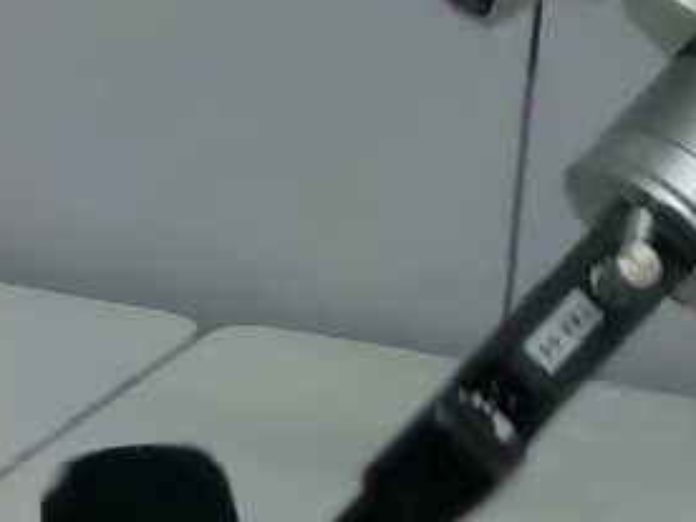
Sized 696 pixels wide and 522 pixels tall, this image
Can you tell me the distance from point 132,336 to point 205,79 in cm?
14.6

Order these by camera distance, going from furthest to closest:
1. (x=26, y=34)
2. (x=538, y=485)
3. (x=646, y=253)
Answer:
(x=26, y=34) → (x=538, y=485) → (x=646, y=253)

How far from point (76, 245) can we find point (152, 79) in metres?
0.112

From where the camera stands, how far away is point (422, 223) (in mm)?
824

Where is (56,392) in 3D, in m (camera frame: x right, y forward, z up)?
(-0.140, 0.730, -0.063)

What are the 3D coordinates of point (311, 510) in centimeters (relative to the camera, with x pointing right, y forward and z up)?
(-1.5, 63.0, -10.2)

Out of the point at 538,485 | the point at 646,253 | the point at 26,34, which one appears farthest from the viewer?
the point at 26,34

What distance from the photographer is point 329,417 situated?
73.2 cm

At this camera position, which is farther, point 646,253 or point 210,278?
point 210,278

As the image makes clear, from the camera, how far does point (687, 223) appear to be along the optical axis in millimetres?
419

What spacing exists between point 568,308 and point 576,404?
365 millimetres

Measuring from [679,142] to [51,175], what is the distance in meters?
0.515

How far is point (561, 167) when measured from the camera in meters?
0.797

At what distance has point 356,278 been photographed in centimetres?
84.2

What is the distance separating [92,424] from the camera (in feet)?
2.290

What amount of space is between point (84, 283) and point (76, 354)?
0.106 m

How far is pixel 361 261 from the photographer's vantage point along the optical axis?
2.753 feet

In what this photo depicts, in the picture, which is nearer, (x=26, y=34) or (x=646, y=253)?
(x=646, y=253)

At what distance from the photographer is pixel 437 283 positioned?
832mm

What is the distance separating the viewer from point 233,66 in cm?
82.6

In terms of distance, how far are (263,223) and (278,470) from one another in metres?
0.216

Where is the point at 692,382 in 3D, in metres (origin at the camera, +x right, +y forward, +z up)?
(0.173, 0.804, -0.062)
